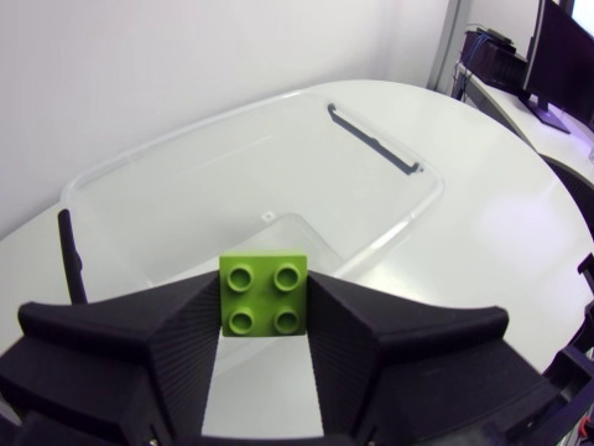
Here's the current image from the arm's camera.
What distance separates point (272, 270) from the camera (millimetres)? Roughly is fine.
From where the picture was taken, point (272, 270) is about 102 mm away.
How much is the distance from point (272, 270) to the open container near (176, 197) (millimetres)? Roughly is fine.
From point (272, 270) to the open container near (176, 197) it is 198 mm.
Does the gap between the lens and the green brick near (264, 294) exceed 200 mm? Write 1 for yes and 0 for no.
0
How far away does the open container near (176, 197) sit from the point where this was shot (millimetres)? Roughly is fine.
The open container near (176, 197) lies at roughly 260 mm from the camera.
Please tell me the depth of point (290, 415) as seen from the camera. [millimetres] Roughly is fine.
The distance between the lens and point (290, 415) is 243 mm.
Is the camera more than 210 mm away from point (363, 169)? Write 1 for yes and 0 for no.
1
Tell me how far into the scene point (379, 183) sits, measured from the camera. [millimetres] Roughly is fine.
In camera coordinates, point (379, 183) has a depth of 288 mm.
